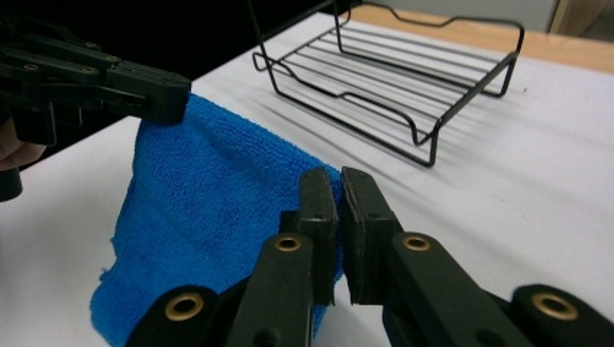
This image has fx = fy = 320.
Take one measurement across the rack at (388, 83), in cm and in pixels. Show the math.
Actual size ≈ 28.8 cm
Opposite edges: (255, 66), (500, 97)
Size in the image = √((500 - 255)² + (97 - 66)²) = 247 px
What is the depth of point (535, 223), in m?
0.190
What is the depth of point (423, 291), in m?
0.053
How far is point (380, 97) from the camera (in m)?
0.313
